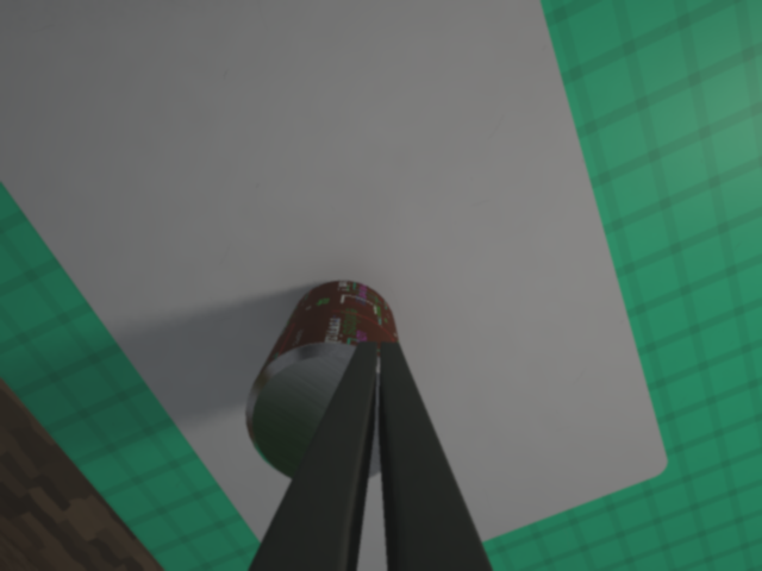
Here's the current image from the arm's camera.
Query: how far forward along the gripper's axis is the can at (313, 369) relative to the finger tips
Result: 1.1 inches.
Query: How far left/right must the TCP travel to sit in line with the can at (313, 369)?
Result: Left 1.1 inches.
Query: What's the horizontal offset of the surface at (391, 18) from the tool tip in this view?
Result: Right 0.2 inches.
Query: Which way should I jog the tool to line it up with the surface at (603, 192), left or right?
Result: Right.
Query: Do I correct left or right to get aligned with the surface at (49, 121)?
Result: Left.
